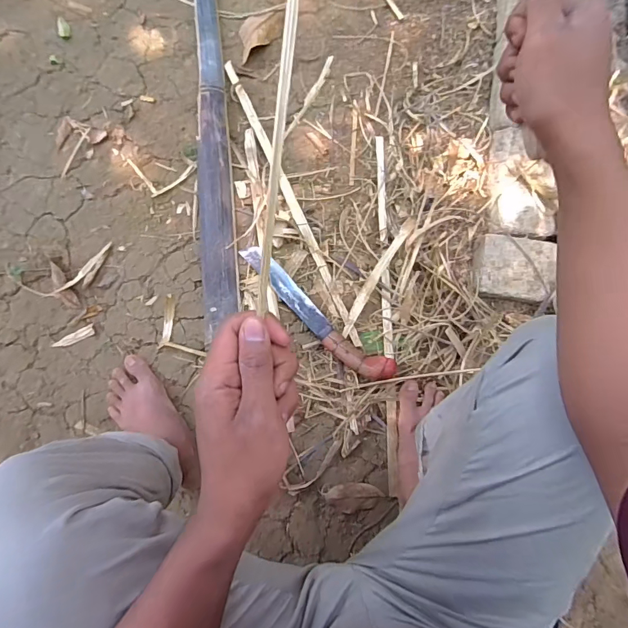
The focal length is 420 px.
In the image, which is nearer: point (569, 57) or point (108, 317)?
point (569, 57)

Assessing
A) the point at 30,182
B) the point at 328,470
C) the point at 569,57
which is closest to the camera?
the point at 569,57

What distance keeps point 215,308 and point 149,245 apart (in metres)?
0.20

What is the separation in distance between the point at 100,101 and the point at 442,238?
2.499ft

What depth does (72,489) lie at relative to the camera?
0.30 meters

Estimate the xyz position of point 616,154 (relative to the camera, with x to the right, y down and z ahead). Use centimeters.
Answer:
(19.6, -10.4, 27.1)

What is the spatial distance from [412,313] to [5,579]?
63.6 centimetres

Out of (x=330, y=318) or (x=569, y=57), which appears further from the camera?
(x=330, y=318)

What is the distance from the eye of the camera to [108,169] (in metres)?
0.84

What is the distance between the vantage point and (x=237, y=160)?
836 millimetres

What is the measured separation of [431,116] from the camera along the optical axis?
2.807 ft

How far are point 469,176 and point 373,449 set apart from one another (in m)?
0.54

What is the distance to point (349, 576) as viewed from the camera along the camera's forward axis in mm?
468

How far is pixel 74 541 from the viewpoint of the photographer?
11.21 inches

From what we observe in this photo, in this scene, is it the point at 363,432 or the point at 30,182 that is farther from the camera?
the point at 30,182

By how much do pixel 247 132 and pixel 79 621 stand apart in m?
0.80

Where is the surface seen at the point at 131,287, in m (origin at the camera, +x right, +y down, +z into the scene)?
(-0.345, -0.051, 0.788)

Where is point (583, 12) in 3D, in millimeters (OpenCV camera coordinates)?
(174, -195, 270)

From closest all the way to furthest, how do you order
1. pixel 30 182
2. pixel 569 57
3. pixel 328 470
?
pixel 569 57 < pixel 328 470 < pixel 30 182

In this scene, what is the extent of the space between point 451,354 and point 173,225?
1.881 feet

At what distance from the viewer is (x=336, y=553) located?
0.70m

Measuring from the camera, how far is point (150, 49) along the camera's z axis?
0.91 meters

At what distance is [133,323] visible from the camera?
2.533 feet
